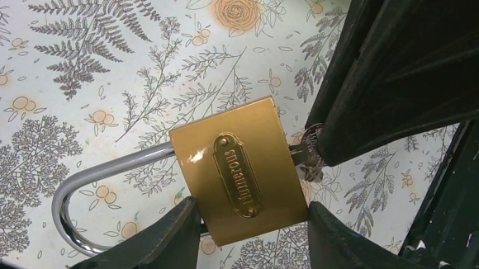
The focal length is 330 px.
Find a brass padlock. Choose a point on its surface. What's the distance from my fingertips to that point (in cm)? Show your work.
Where the fingertips would meet: at (254, 207), depth ≈ 14.9 cm
Brass padlock: at (234, 156), depth ≈ 13.2 cm
Ahead = object depth − fingertip depth = 13.2 − 14.9 = -1.7 cm
Right of the fingertips ≈ -0.8 cm
Down from the fingertips ≈ -2.3 cm
Straight-line distance = √(ahead² + right² + down²) = √((-1.7)² + (-0.8)² + (-2.3)²) = 3.0 cm
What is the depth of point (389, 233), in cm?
27.6
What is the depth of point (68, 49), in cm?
26.4
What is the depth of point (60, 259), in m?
0.234
